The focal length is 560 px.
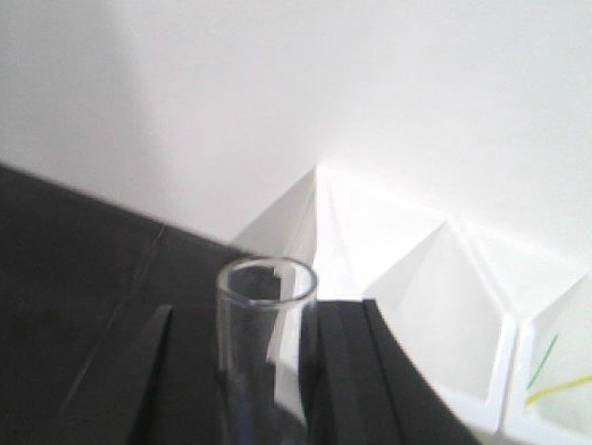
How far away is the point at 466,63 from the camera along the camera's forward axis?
533 millimetres

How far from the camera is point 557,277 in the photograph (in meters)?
0.61

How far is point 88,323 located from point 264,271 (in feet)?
1.15

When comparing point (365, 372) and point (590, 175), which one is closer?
point (365, 372)

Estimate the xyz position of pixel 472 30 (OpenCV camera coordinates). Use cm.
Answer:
(16.2, -17.8, 52.1)

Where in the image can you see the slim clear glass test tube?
(267, 387)

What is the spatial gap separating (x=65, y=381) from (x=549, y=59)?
0.49 meters

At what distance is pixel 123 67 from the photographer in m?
0.53

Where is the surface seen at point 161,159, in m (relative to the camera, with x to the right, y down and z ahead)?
(-0.139, -0.065, 0.570)

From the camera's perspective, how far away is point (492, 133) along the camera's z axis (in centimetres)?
56.2

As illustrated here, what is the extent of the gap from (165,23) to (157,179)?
0.516ft

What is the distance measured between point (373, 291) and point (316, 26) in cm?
27.5

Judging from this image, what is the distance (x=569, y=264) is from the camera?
619 millimetres

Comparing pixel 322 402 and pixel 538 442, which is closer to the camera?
pixel 322 402

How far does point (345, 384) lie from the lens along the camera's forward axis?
94 mm

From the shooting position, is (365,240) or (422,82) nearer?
(422,82)

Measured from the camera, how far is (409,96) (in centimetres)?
54.5

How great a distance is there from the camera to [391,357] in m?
0.10
